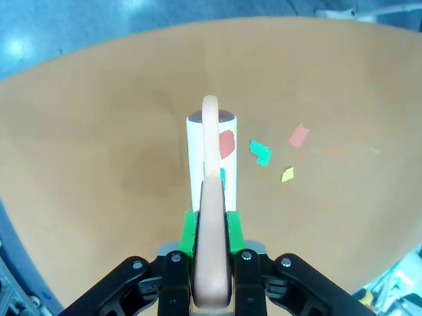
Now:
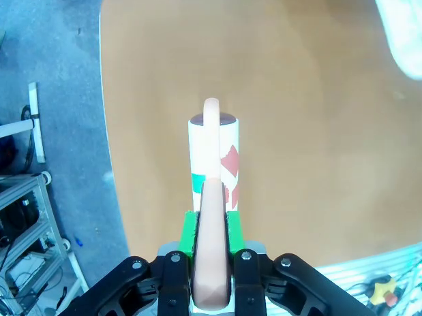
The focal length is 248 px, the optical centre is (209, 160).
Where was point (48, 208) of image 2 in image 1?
[7, 273]
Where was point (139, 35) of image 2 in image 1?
[30, 156]
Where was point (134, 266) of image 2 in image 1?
on the gripper
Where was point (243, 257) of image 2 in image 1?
on the gripper
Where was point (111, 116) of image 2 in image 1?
[36, 257]
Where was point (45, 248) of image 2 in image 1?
[18, 313]
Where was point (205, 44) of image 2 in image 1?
[121, 157]
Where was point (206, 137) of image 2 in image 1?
moved
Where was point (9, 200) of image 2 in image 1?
out of view
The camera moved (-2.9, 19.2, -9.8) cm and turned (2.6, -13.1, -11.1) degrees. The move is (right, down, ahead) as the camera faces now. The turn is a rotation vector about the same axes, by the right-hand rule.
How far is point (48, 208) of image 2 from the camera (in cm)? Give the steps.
Same point in image 1: (7, 273)
Lens distortion: too large to triangulate
Estimated depth ≈ 128.5 cm
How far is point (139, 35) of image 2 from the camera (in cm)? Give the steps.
Same point in image 1: (30, 156)
Lens distortion: too large to triangulate
Estimated depth ≈ 38.5 cm
